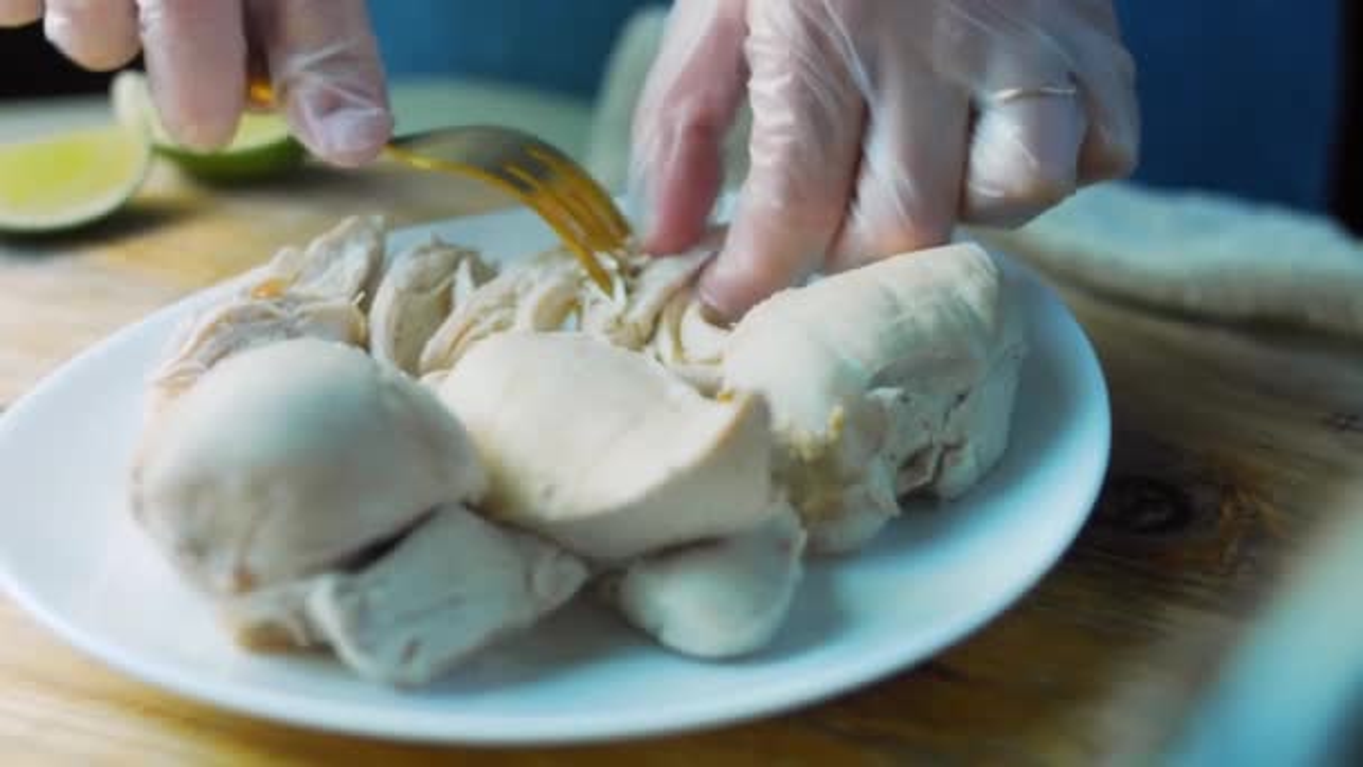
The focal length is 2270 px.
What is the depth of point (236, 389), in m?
0.423
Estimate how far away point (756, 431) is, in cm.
43.2
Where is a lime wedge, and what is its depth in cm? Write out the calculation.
Position in the image: (225, 162)
Endpoints: (124, 111), (299, 164)
Span in pixels = √((299 - 124)² + (164 - 111)²) = 183 px
Real span ≈ 5.4 cm
Distance = focal length × real span / span in pixels = 2270 × 5.4 / 183 = 67.0 cm
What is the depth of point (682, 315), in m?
0.528
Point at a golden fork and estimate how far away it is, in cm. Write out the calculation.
Position in the image: (518, 178)
Endpoints: (254, 79), (626, 232)
Span in pixels = √((626 - 254)² + (232 - 79)²) = 402 px
Real span ≈ 9.8 cm
Distance = focal length × real span / span in pixels = 2270 × 9.8 / 402 = 55.3 cm
